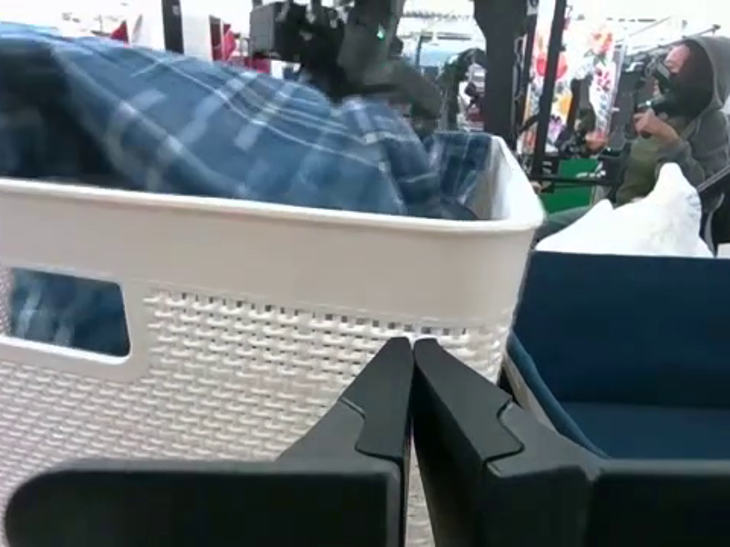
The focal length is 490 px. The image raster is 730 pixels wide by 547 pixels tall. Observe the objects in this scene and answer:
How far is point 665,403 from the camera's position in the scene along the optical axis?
444mm

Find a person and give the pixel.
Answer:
[685,105]

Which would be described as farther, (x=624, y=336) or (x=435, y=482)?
(x=624, y=336)

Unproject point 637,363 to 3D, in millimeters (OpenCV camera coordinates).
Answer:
(245, 81, 435)

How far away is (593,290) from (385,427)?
0.404 m

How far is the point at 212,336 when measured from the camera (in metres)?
0.144

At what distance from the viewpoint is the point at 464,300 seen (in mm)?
128

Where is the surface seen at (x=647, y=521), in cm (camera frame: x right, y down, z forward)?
(2.1, 1.8, 3.5)

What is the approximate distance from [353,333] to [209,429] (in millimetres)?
59

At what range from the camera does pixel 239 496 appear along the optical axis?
0.111 feet

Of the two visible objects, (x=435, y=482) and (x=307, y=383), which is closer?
(x=435, y=482)

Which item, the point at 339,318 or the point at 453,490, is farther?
the point at 339,318

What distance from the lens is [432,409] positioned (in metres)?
0.080

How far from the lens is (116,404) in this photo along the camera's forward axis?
16.0cm

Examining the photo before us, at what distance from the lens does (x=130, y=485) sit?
0.110ft

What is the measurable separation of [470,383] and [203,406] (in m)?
0.102

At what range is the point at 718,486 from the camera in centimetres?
3.4

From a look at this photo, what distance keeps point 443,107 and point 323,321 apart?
260mm
